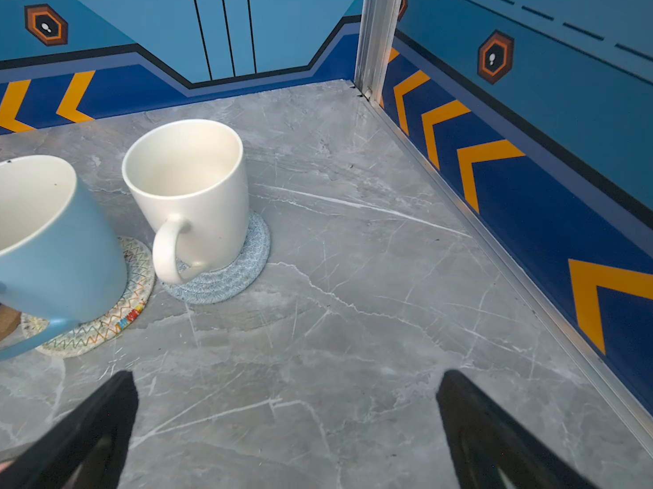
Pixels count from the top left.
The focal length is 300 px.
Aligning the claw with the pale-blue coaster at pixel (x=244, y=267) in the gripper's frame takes 0.040 m left and 0.073 m down.
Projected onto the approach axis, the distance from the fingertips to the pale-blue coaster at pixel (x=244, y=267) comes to 0.161 m.
